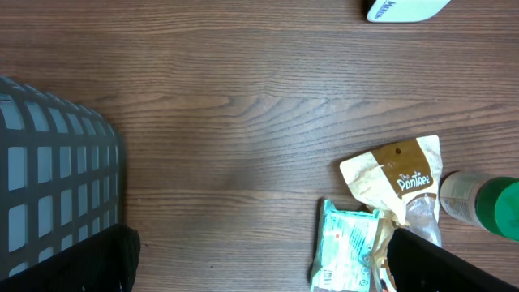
is the grey basket near (62, 146) on the gripper's right side
nope
is the white barcode scanner near (395, 15) on the gripper's right side
yep
How far away along the pointing direction is the white barcode scanner near (395, 15) from the gripper fingertips?
Projected onto the approach axis, the distance from the fingertips to the white barcode scanner near (395, 15) comes to 295 mm.
How far forward along the tool axis does the grey basket near (62, 146) sit relative to the gripper's fingertips?
Measured along the approach axis, the fingertips are short of the grey basket near (62, 146) by 106 mm.
